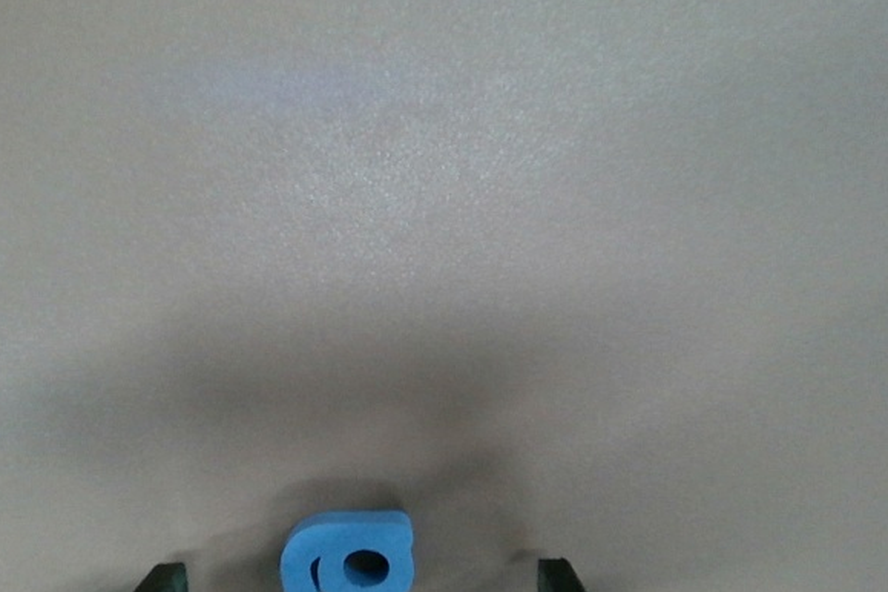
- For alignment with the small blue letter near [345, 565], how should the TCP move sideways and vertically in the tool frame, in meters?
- 0.004 metres to the left and 0.007 metres up, then it's aligned.
